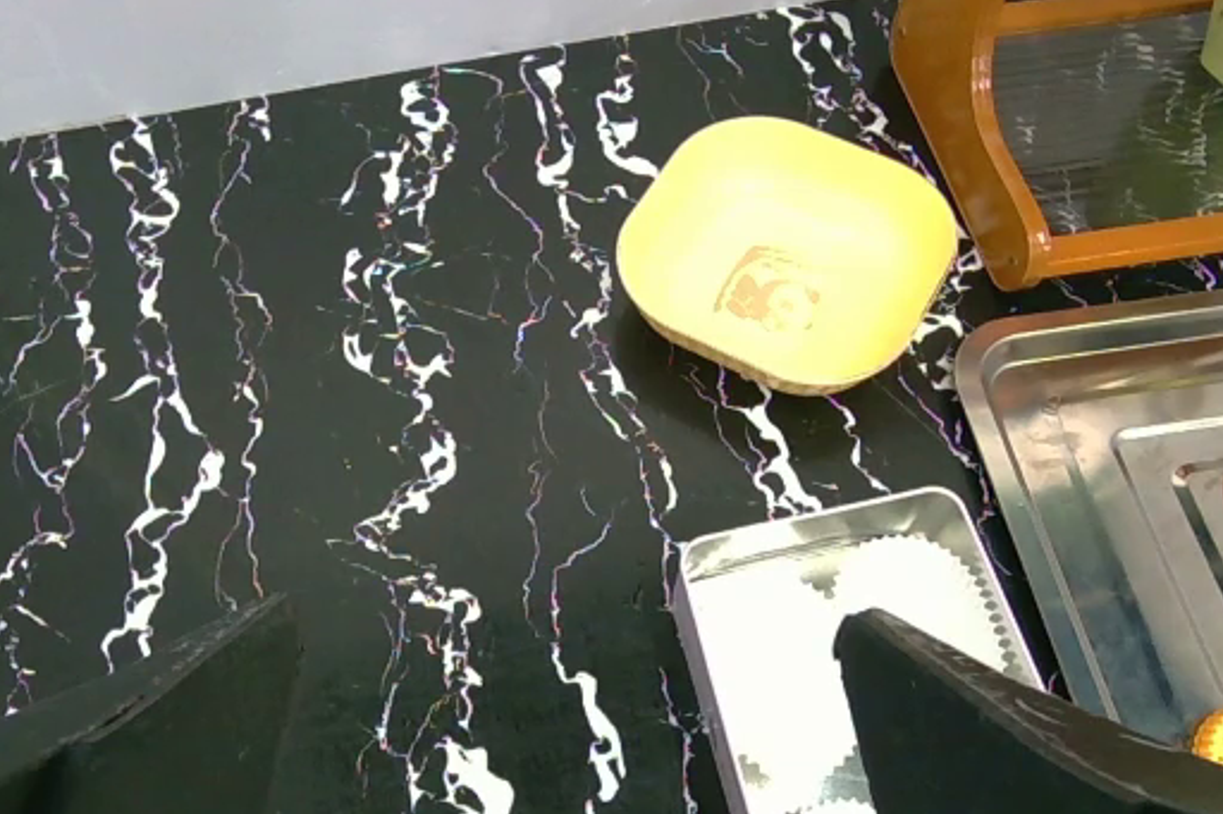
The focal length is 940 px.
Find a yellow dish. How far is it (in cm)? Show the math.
Position in the image: (787, 254)
Edges: (650, 184), (920, 318)
Size in the image = √((920 - 650)² + (318 - 184)²) = 301 px
Real size ≈ 14.4 cm
Depth = focal length · real size / size in the image = 940 · 14.4 / 301 = 45.0 cm
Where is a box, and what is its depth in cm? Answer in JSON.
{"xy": [727, 581], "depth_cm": 36.7}
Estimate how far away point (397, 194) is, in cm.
50.0
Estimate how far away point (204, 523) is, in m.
0.42
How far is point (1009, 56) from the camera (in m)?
0.53
